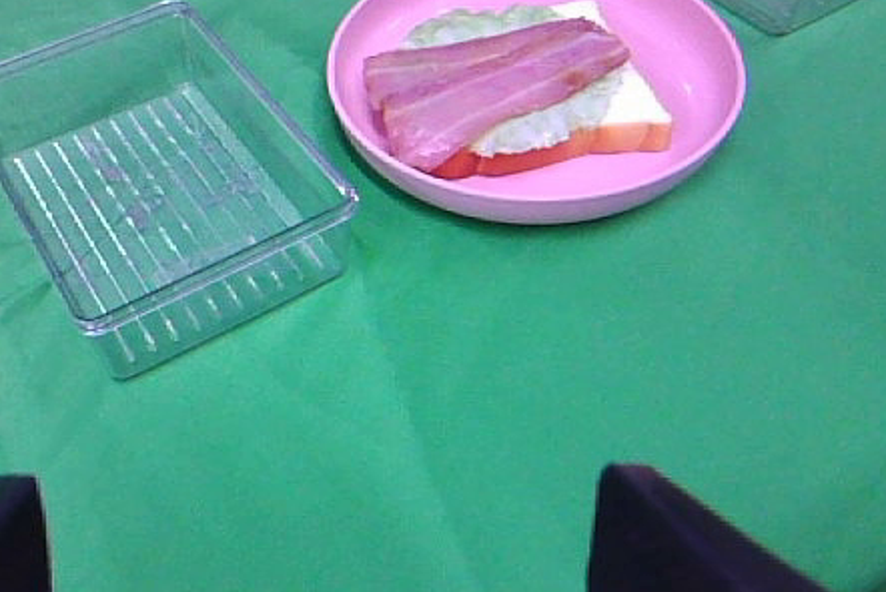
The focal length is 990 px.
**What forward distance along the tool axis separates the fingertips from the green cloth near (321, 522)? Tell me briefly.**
About 22.7 cm along the axis.

